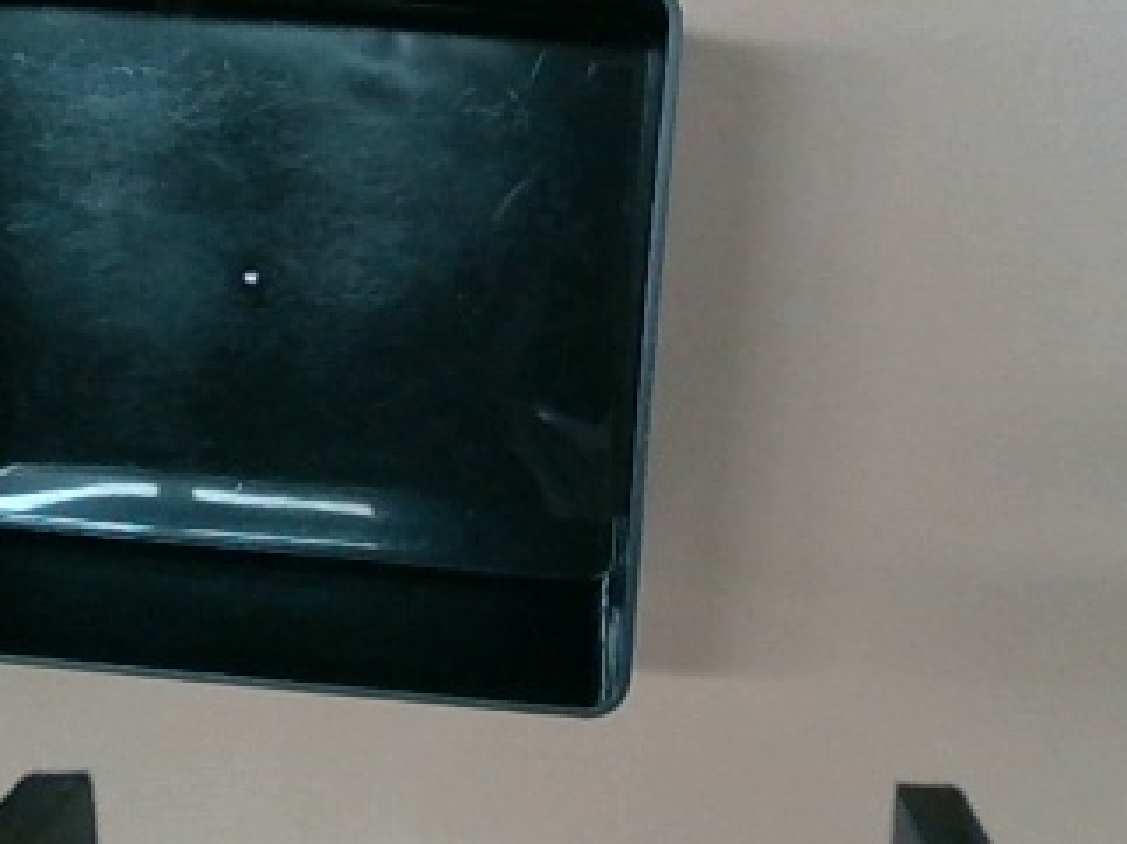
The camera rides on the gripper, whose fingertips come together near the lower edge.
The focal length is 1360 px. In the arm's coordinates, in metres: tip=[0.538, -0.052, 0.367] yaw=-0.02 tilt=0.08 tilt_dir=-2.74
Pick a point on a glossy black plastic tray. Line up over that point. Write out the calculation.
Glossy black plastic tray: pixel (173, 309)
Spot straight below the gripper: (629, 342)
Gap right in the image ≈ -0.176 m
Gap up in the image ≈ 0.013 m
Image right, in the arm's axes = (cos(yaw), sin(yaw)) = (cos(-0.02), sin(-0.02)) = (1.000, -0.020)
Image up, in the arm's axes = (-sin(yaw), cos(yaw)) = (0.020, 1.000)
Move = gap right × image right + gap up × image up = -0.176 × (1.000, -0.020) + 0.013 × (0.020, 1.000) = (-0.176, 0.017) m
New position = tip + move = (0.538, -0.052) + (-0.176, 0.017) = (0.362, -0.035) m
Length of the move = √((-0.176)² + 0.017²) = 0.177 m
Lined up before the move (within 0.02 m)? 0.177 ≥ 0.02, so no
